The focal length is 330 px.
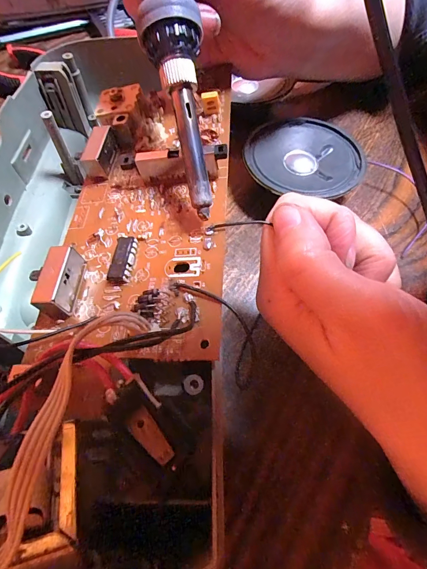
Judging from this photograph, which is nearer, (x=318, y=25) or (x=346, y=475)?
(x=346, y=475)

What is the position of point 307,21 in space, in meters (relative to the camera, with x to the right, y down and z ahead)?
(0.046, -0.129, 0.156)

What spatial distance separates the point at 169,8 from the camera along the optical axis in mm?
104

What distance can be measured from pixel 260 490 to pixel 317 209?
0.114 meters

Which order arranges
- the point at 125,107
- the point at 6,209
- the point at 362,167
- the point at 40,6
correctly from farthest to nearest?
the point at 40,6 > the point at 362,167 > the point at 6,209 > the point at 125,107

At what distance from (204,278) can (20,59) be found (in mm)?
313

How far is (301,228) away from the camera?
11.0 centimetres

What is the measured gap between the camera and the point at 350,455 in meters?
0.144

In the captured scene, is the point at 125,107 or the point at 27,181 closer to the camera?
the point at 125,107

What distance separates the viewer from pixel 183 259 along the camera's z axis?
122 mm

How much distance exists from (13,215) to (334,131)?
0.207 m

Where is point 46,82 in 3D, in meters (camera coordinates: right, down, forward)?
(-0.106, -0.128, 0.198)

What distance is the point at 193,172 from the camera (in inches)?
4.59

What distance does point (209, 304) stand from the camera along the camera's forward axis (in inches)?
4.37

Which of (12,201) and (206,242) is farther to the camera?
(12,201)

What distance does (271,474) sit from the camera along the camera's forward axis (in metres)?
0.142

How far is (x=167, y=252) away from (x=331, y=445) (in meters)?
0.109

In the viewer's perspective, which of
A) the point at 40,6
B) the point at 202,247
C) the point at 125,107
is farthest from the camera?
the point at 40,6

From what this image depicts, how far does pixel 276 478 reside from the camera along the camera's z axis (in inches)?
5.55

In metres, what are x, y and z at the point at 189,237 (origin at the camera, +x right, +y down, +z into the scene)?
(-0.010, -0.018, 0.127)

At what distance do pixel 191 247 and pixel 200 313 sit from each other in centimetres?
2.8

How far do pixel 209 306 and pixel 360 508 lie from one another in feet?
0.339

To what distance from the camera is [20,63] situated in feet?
0.934
